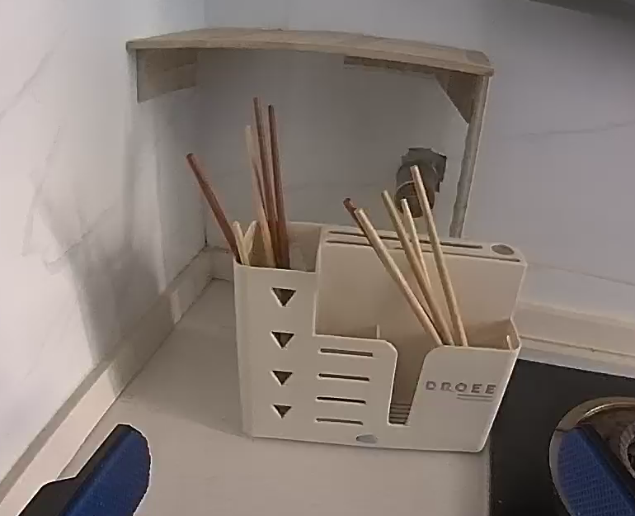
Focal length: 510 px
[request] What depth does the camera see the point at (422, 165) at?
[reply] 18.8 in
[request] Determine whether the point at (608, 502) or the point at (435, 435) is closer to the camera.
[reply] the point at (608, 502)
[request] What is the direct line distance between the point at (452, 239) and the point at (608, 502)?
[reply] 11.3 in
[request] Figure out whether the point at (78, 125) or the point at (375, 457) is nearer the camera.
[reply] the point at (78, 125)
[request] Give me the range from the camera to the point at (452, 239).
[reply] 14.0 in
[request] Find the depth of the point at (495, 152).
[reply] 17.9 in
